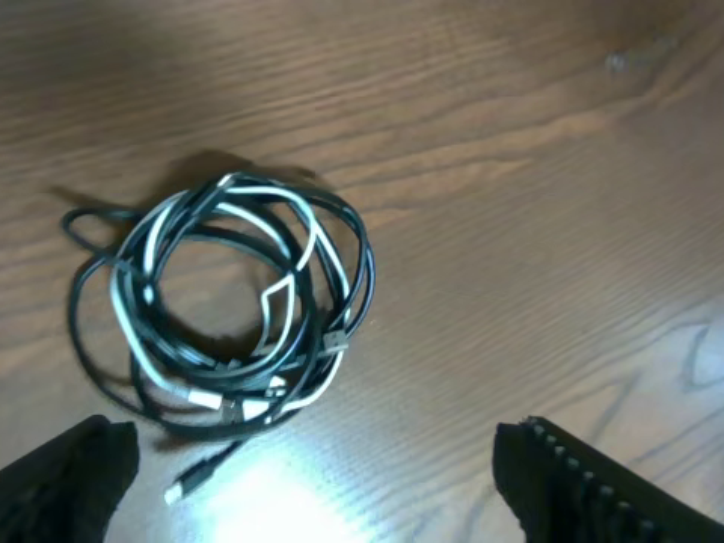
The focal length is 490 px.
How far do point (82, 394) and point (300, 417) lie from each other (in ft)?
0.391

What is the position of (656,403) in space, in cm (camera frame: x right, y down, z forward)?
(22.8, 10.3, 40.0)

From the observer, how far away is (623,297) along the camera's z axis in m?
0.390

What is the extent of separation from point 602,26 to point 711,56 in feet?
0.394

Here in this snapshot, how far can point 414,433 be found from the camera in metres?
0.314

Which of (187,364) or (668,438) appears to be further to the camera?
(668,438)

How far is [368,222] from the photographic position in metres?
0.307

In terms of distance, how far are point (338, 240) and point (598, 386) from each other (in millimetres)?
228

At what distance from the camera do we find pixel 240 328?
273 millimetres

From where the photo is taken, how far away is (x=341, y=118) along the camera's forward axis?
0.303 m

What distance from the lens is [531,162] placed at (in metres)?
0.360

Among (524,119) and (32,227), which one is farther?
(524,119)

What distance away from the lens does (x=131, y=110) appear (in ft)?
0.833

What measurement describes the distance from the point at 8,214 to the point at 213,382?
0.133 metres

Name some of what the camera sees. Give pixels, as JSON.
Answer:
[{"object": "black cable", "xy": [364, 270]}, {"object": "white cable", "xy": [122, 314]}]

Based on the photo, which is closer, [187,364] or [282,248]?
[187,364]

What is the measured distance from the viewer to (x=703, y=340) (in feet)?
1.389

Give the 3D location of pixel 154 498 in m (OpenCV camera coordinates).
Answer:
(-0.111, 0.121, 0.251)
